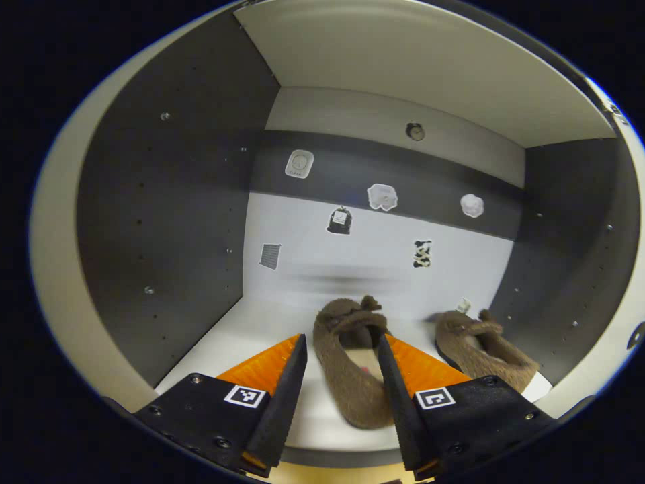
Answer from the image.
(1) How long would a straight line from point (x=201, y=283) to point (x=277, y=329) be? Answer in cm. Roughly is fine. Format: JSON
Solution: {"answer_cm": 14}
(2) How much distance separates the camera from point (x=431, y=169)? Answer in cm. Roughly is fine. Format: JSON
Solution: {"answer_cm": 28}
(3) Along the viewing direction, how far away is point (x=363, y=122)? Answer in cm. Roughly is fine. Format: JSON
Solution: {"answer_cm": 28}
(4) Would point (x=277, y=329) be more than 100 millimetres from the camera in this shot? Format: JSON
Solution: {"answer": true}
